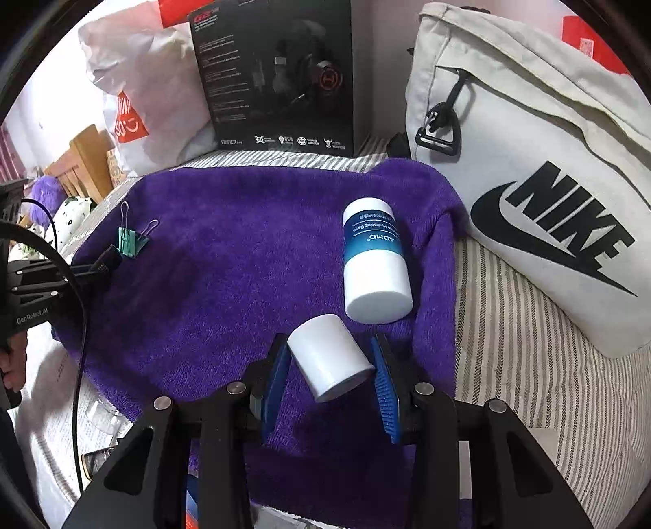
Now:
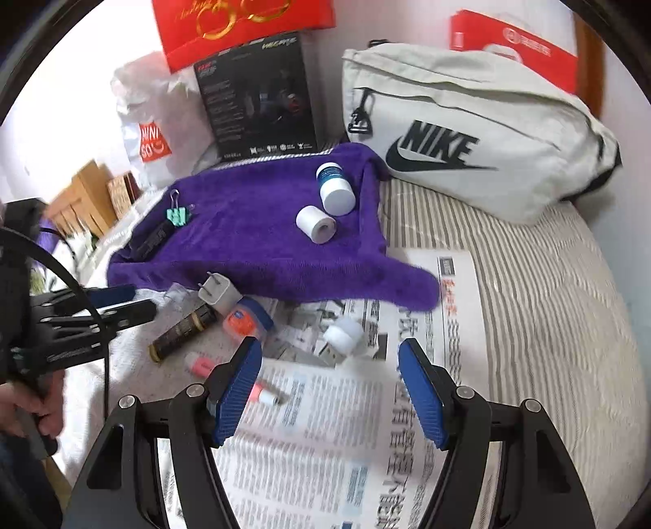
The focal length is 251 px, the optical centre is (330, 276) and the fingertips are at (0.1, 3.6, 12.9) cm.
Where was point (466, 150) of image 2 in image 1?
[610, 251]
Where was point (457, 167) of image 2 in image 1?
[585, 270]
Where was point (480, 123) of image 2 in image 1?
[639, 209]
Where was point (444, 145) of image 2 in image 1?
[582, 227]
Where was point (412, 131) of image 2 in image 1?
[537, 180]
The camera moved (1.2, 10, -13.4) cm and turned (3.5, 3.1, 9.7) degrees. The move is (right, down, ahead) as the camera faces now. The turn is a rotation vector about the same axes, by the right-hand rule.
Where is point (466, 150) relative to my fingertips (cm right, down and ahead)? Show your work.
In image 1: (610, 251)
Lens distortion: too large to triangulate
Estimated depth: about 22.4 cm
Right of the camera: about 15.1 cm
Down from the camera: about -14.0 cm
From the fingertips = (right, down, depth) - fingertips = (15.1, -14.0, 22.4) - (0.1, 3.6, 12.9) = (15.0, -17.6, 9.5) cm
Between the fingers? no
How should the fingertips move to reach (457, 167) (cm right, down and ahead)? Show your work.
In image 1: (585, 270)
Lens distortion: too large to triangulate
Estimated depth: about 24.3 cm
Right of the camera: about 14.7 cm
Down from the camera: about -12.6 cm
From the fingertips = (right, down, depth) - fingertips = (14.7, -12.6, 24.3) - (0.1, 3.6, 12.9) = (14.6, -16.2, 11.4) cm
Between the fingers? no
